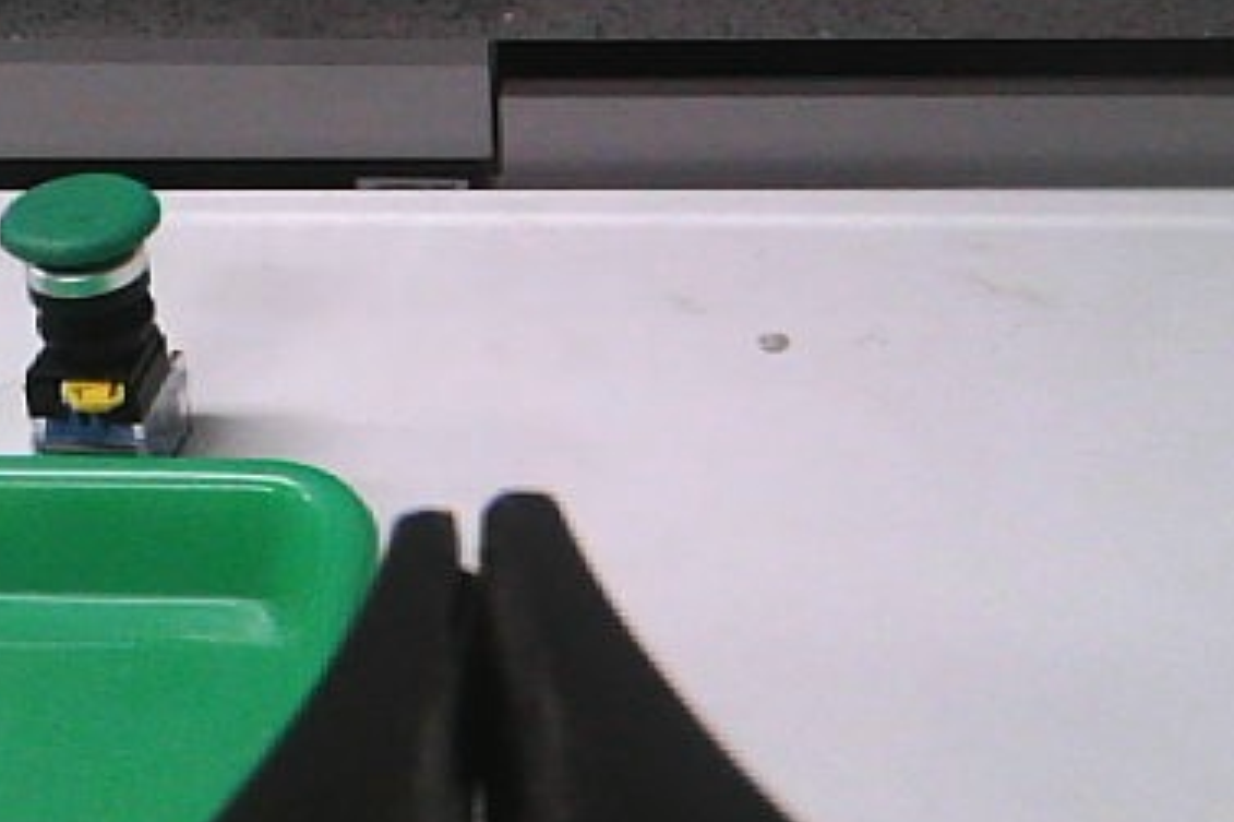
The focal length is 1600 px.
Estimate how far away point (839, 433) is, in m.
0.42
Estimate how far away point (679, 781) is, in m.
0.08
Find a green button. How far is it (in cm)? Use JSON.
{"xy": [90, 221], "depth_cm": 38.5}
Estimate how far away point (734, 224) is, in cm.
52.1
